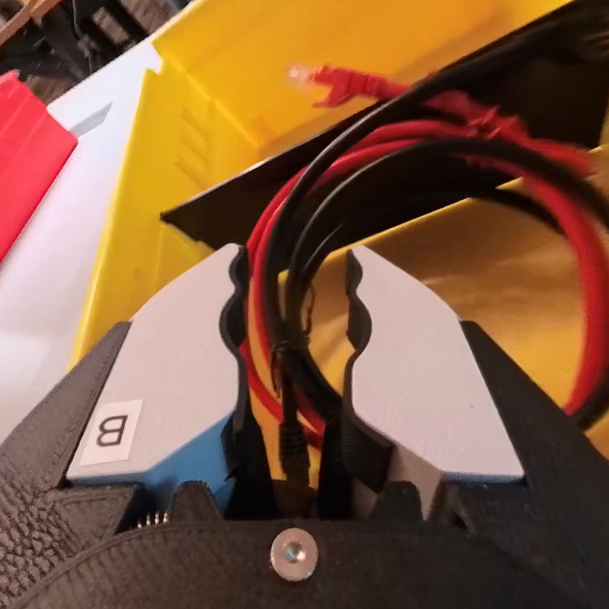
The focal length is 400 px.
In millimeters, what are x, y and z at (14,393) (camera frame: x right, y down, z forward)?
(-251, 75, 346)

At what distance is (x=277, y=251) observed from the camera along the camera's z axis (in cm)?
14.9

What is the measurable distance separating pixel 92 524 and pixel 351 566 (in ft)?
0.119

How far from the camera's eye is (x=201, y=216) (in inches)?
7.35

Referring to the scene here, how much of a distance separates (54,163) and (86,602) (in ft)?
2.016

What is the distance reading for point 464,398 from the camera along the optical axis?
76 mm

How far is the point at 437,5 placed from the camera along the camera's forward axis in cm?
23.3

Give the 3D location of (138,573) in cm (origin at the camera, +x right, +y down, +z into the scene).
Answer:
(-2.0, 3.2, 5.0)

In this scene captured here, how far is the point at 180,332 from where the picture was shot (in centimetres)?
9.1

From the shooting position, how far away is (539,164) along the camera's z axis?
0.123 m

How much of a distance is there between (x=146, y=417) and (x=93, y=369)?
0.019 metres

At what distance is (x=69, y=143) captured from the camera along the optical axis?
0.534 metres

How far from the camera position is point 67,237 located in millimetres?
429

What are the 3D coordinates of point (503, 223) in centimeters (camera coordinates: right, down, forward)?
(9.5, -4.0, 18.9)

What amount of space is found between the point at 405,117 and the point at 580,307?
4.01 inches

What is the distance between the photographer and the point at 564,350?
157 millimetres

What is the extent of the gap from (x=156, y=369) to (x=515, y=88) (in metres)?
0.154
